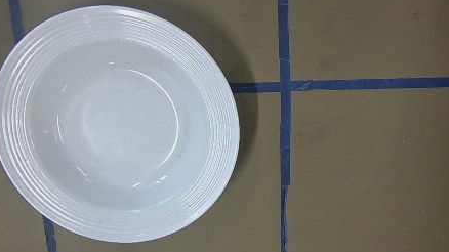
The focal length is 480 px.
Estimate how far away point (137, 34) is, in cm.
41.4
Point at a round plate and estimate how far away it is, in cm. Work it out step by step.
Position in the image: (115, 126)
Edge pixels: (114, 6), (114, 241)
Size in pixels = 241 - 6 = 235 px
Physical size ≈ 22.2 cm
Distance = focal length · physical size / size in pixels = 480 · 22.2 / 235 = 45.3 cm
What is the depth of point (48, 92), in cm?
43.3
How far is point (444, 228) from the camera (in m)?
0.511
